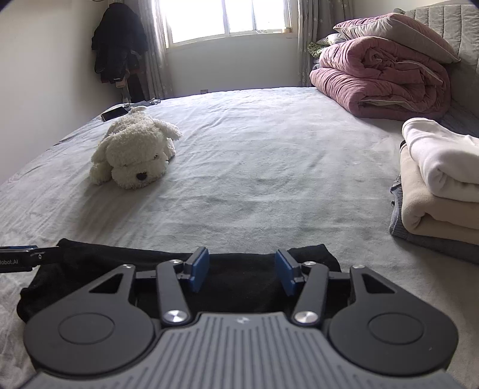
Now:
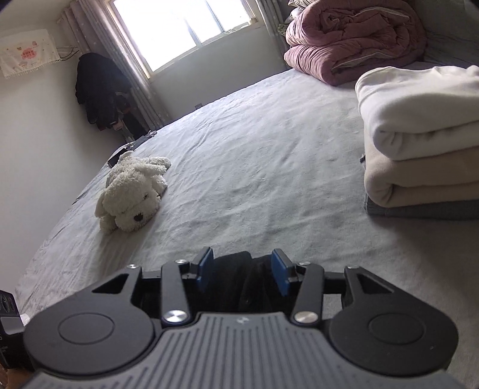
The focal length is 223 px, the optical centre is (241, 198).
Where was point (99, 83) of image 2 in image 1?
[119, 35]
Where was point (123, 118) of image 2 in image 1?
[128, 78]
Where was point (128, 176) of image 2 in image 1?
[146, 128]
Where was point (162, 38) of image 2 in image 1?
[194, 14]
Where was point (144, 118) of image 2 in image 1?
[148, 85]
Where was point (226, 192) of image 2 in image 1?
[250, 178]
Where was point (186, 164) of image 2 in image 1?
[198, 139]
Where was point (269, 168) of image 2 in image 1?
[297, 169]
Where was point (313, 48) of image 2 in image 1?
[347, 76]
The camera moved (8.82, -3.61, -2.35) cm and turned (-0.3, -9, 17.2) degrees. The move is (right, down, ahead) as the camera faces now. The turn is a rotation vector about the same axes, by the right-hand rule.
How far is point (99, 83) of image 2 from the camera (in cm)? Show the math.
Match in image 1: (119, 35)
Lens distortion: too large to triangulate
Depth by eye ≈ 178.3 cm
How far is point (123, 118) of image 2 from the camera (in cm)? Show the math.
Match in image 1: (128, 78)
Lens distortion: too large to triangulate
Depth by eye ≈ 220.4 cm
